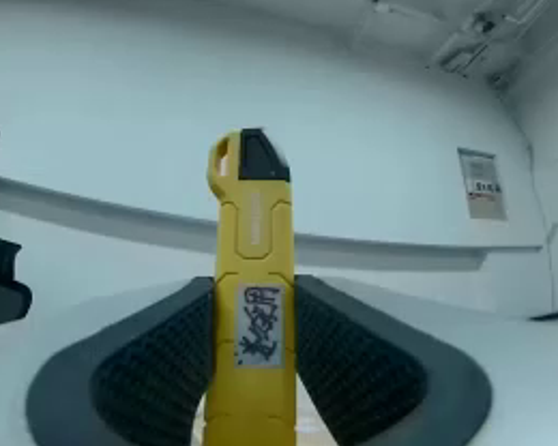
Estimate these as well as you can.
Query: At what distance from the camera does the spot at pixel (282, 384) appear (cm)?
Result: Looks like 11 centimeters.
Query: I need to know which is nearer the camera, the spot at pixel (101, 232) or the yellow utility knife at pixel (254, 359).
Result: The yellow utility knife at pixel (254, 359) is the nearer one.
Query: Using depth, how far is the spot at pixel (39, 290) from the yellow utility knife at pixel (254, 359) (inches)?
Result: That's roughly 73 inches.
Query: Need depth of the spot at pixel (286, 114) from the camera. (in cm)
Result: The depth is 193 centimeters.
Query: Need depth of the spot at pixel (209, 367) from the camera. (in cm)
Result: I'd estimate 11 centimeters.
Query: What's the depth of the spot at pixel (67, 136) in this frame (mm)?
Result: Its depth is about 1522 millimeters.
